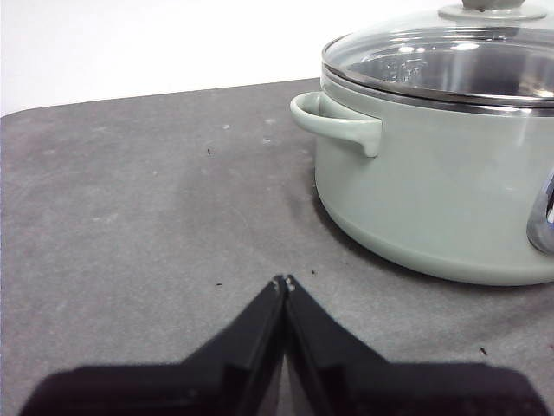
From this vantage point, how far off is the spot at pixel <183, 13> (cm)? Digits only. 66.8
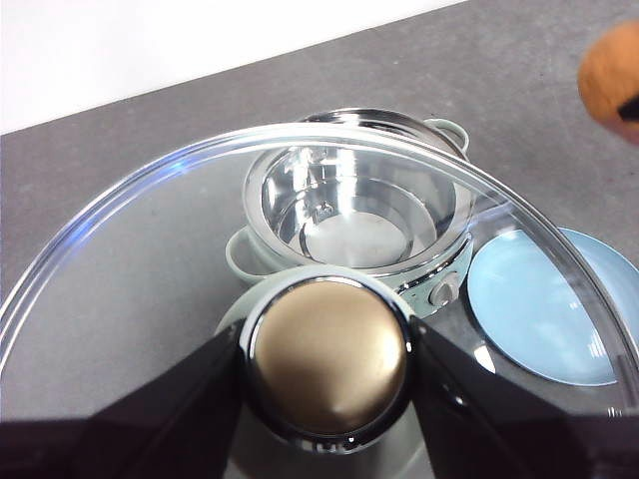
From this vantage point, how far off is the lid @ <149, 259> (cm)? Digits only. 57.8
